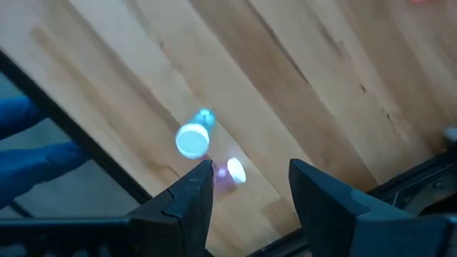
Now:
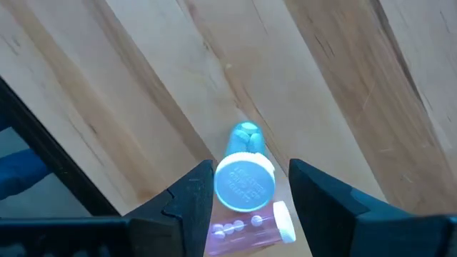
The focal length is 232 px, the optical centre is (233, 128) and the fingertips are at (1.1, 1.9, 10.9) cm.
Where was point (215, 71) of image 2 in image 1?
[179, 79]
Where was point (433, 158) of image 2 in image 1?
[328, 121]
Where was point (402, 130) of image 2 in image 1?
[304, 105]
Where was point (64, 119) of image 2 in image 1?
[92, 121]
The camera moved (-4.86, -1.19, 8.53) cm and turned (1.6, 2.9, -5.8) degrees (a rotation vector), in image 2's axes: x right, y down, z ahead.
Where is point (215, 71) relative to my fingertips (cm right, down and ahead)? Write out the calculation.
In image 1: (179, 79)
Lens distortion: small
Corrected for the turn = (179, 79) rotated by (-1.6, -2.9, 5.8) degrees = (172, 79)
Shift in x = 172 - 215 = -43 px
Pixels from centre = 172 - 233 = -61 px
Depth = (focal length * move right - pixels from centre * move ahead) / shift = (232 * (-4.86) - (-61) * 8.53) / (-43) = (-1127.52 - (-520.33)) / (-43) = -607.19 / (-43) = 14.1 cm
Right of the camera = (x - centre x) * depth / focal length = (215 - 233) * 14.1 / 232 = -1.1 cm
Down from the camera = (y - centre y) * depth / focal length = (71 - 128) * 14.1 / 232 = -3.5 cm
Offset = (right, down, depth) - fingertips = (-1.1, -3.5, 14.1) - (1.1, 1.9, 10.9) = (-2.2, -5.4, 3.2) cm
Between the fingers? no
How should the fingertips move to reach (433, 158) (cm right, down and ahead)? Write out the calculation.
In image 1: (328, 121)
Lens distortion: small
Corrected for the turn = (328, 121) rotated by (-1.6, -2.9, 5.8) degrees = (314, 136)
Shift in x = 314 - 433 = -119 px
Pixels from centre = 314 - 233 = 81 px
Depth = (focal length * move right - pixels from centre * move ahead) / shift = (232 * (-4.86) - 81 * 8.53) / (-119) = (-1127.52 - 690.93) / (-119) = -1818.45 / (-119) = 15.3 cm
Right of the camera ~ 13.4 cm
Down from the camera ~ 2.1 cm
Offset = (right, down, depth) - fingertips = (13.4, 2.1, 15.3) - (1.1, 1.9, 10.9) = (12.3, 0.2, 4.4) cm
Between the fingers? no
